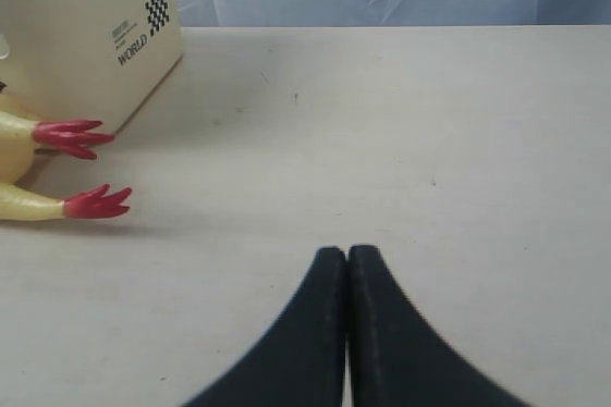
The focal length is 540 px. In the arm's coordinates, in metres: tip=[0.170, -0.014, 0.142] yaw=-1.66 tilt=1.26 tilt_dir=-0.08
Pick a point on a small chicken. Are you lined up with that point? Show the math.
Small chicken: at (25, 132)
Where the gripper would land if it went straight down: below the picture
Error right in the picture ≈ -0.209 m
Error up in the picture ≈ 0.206 m
Picture right, in the arm's axes = (cos(yaw), sin(yaw)) = (cos(-1.66), sin(-1.66)) = (-0.089, -0.996)
Picture up, in the arm's axes = (-sin(yaw), cos(yaw)) = (0.996, -0.089)
Move = error right · picture right + error up · picture up = -0.209 · (-0.089, -0.996) + 0.206 · (0.996, -0.089) = (0.224, 0.190) m
Target = tip + move = (0.170, -0.014) + (0.224, 0.190) = (0.394, 0.176) m
Distance to move = √(0.224² + 0.190²) = 0.294 m
Lined up (within 0.02 m)? 0.294 ≥ 0.02, so no
